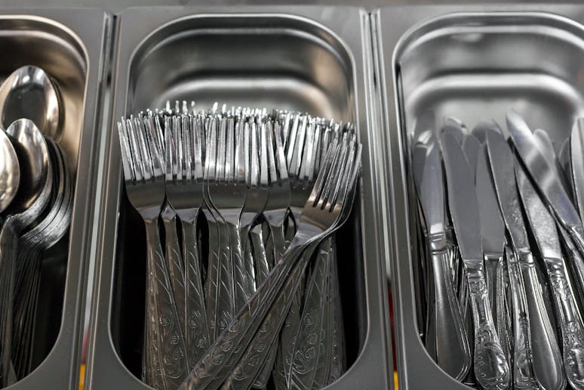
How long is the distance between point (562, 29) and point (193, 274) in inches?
19.1

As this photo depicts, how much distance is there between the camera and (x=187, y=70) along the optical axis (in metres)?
0.87

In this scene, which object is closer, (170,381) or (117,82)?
(170,381)

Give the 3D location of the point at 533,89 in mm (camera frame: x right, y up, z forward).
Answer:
(273, 119, 889)

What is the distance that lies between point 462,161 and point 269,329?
0.87ft

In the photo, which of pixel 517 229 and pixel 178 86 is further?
pixel 178 86

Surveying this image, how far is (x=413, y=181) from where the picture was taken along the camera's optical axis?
761 mm

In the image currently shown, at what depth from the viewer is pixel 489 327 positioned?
66 centimetres

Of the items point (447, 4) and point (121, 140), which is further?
point (447, 4)

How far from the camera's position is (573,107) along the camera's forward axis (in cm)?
88

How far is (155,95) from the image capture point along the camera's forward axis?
86cm

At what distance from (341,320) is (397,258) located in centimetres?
7

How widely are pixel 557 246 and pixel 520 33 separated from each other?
265 mm

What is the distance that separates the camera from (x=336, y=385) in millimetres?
605

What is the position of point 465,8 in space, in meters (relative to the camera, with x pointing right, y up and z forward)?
(0.19, 0.20, 0.84)

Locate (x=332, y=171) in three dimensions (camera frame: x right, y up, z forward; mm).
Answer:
(37, 22, 711)

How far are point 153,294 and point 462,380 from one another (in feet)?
0.89

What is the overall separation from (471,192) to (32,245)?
0.42 metres

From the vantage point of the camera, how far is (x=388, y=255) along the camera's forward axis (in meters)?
0.68

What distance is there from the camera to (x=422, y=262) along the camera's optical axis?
716 mm

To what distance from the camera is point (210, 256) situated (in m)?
0.69
